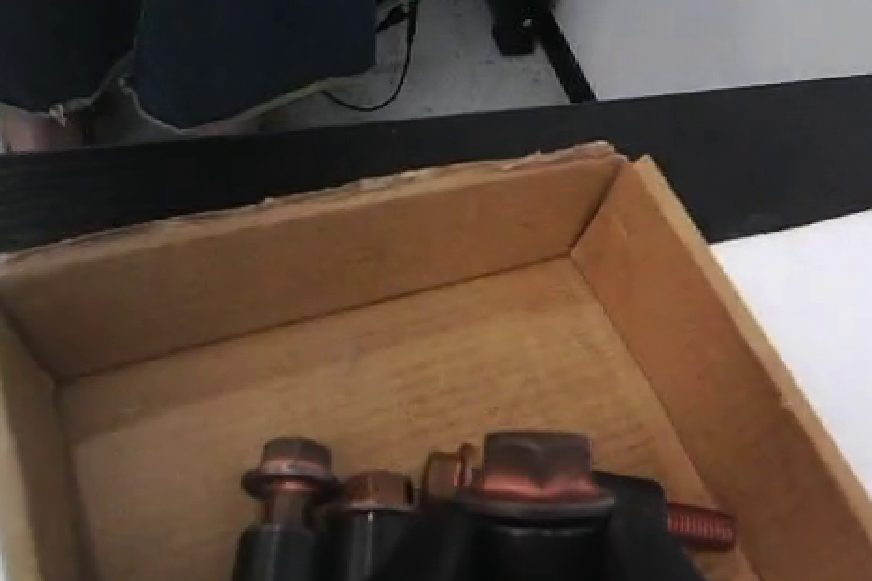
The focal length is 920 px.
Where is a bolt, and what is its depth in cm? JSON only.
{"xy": [294, 479], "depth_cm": 18.9}
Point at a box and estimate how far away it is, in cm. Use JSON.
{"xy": [398, 318], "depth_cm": 23.5}
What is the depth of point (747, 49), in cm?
99.7
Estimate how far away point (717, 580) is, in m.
0.220
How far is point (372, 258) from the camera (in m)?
0.221
